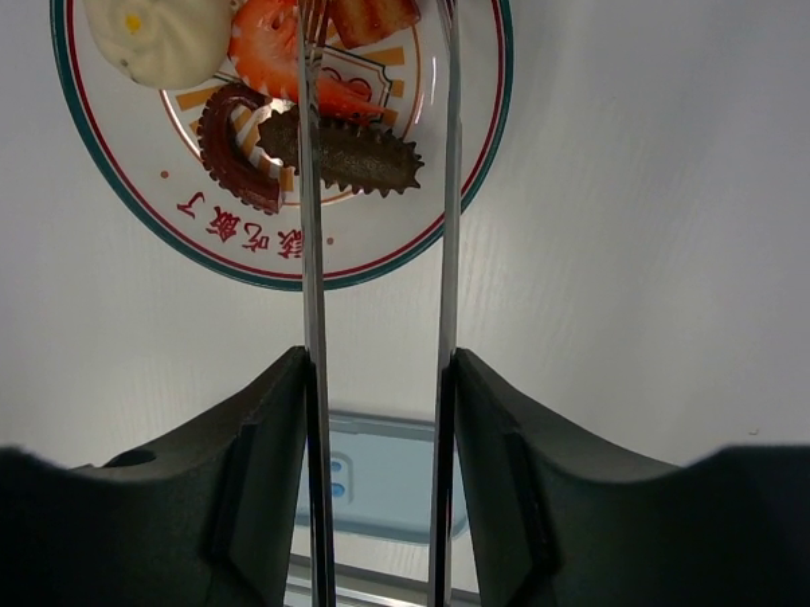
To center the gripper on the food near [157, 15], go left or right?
left
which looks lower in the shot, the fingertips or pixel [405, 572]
pixel [405, 572]
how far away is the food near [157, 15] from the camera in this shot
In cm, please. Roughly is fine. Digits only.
20
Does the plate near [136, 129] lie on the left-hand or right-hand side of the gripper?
left
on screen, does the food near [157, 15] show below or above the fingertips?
above
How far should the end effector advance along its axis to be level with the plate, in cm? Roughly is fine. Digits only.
14
